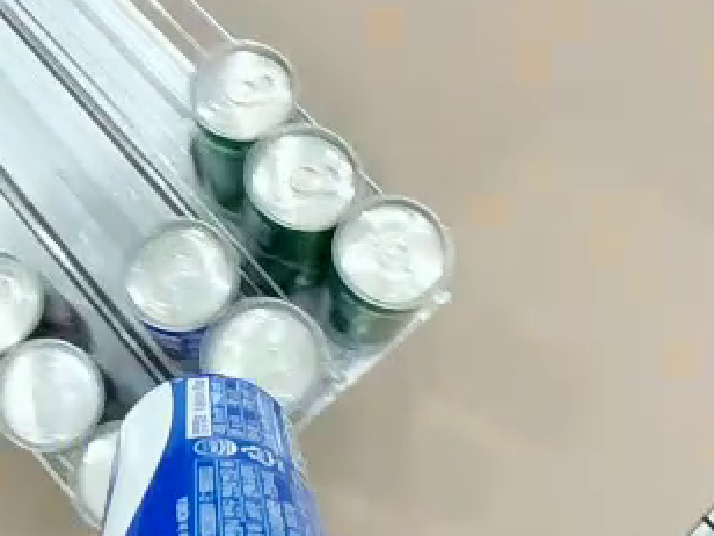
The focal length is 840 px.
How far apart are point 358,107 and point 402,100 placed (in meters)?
0.03

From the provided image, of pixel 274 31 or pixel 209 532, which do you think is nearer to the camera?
pixel 209 532

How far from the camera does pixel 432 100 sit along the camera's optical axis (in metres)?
0.55

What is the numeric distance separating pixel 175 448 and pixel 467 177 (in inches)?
15.84

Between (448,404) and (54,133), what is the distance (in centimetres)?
30.2

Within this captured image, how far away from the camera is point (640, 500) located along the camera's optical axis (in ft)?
1.63

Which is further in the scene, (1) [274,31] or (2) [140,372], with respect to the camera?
(1) [274,31]

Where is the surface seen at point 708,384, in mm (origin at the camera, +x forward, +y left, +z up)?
(521, -236, -71)

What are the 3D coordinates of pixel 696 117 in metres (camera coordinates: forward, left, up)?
(0.570, -0.249, 0.111)

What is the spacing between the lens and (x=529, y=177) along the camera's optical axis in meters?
0.54

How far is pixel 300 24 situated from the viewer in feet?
1.81

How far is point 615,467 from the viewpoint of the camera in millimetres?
499

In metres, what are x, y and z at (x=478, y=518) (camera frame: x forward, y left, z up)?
(0.482, -0.076, -0.147)

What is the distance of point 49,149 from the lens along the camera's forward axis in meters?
0.51

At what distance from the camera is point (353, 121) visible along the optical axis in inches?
21.15

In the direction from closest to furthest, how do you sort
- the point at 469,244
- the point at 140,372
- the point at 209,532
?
the point at 209,532, the point at 140,372, the point at 469,244

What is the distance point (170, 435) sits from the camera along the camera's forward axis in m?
0.17

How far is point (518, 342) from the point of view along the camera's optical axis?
0.51 meters

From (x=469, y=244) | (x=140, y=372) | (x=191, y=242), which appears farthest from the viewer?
(x=469, y=244)

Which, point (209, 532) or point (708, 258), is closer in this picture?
point (209, 532)

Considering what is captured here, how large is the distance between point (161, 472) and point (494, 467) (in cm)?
36.9

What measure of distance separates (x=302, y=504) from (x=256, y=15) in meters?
0.46

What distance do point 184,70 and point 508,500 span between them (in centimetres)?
34.0
